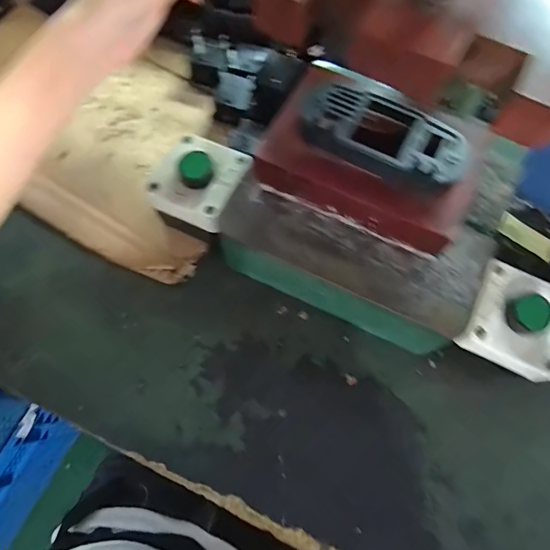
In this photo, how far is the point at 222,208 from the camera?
0.29m

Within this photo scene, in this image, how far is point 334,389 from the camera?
0.30 meters

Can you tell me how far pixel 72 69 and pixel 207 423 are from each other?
280 millimetres

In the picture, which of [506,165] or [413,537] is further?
[506,165]

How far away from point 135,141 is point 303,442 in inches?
12.47

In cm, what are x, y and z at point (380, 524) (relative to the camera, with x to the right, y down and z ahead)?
(7.6, 18.0, 27.1)

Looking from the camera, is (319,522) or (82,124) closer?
(319,522)

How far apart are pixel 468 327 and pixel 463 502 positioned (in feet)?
0.42

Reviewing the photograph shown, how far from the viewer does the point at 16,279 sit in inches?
12.60

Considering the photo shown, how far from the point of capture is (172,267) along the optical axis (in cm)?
32.8

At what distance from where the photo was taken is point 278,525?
0.27 metres

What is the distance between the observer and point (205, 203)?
11.59 inches

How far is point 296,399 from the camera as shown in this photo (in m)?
0.30

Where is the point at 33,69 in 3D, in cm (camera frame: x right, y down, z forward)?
(-16.6, -14.1, 25.8)

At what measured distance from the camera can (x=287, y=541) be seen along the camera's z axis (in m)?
0.27

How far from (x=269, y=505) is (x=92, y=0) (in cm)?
37.5

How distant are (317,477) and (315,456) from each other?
0.047 ft

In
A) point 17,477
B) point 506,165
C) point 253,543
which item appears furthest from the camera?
point 17,477

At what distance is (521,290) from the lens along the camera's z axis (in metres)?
0.27

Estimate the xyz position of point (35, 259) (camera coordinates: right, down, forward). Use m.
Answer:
(-0.209, -0.013, 0.327)

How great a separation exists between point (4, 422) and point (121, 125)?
22.72 inches

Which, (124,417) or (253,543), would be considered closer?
(124,417)

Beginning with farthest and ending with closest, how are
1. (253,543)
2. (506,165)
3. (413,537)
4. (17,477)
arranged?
(17,477) > (253,543) > (506,165) > (413,537)
